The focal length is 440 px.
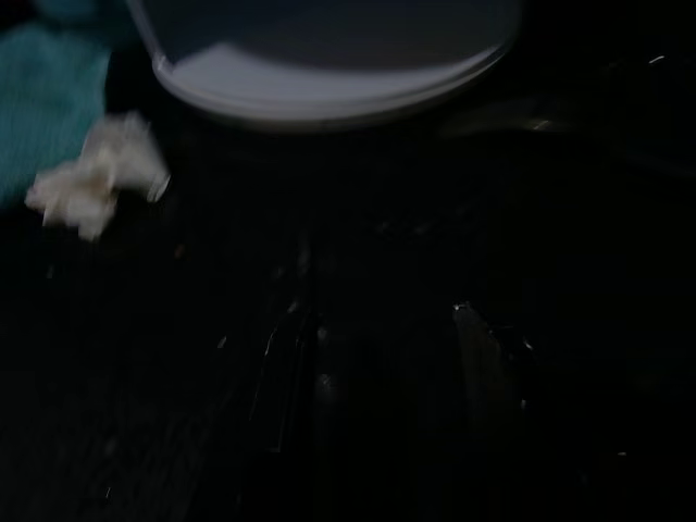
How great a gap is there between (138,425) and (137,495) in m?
0.022

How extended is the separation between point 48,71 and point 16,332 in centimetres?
17.9

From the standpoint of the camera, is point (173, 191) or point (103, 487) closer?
point (103, 487)

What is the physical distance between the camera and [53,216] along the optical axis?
0.691 ft

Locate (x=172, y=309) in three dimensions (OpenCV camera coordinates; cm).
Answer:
(-7.2, 2.0, 17.5)

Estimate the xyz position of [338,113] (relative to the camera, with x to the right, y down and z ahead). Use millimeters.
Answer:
(-7, -80, 240)

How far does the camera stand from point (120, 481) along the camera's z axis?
5.33 inches

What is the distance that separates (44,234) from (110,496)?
0.449 feet

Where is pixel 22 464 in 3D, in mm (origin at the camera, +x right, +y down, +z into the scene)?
(-107, 67, 143)

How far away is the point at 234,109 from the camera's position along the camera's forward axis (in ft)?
0.811

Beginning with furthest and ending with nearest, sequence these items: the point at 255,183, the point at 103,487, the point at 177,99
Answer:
the point at 177,99, the point at 255,183, the point at 103,487

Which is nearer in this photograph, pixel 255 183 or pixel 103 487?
pixel 103 487

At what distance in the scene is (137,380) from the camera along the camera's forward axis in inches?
6.17

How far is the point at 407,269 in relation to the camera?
17.6 cm

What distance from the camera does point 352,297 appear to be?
0.170 meters

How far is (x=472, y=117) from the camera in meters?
0.238

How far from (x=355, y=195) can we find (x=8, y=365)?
0.157m

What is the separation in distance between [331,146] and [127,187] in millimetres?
106

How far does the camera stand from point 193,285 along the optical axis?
18.2 centimetres

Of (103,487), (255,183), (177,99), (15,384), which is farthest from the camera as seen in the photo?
(177,99)

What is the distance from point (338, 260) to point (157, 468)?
97mm

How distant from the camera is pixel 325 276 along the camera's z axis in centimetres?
17.8

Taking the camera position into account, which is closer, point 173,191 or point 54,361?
point 54,361
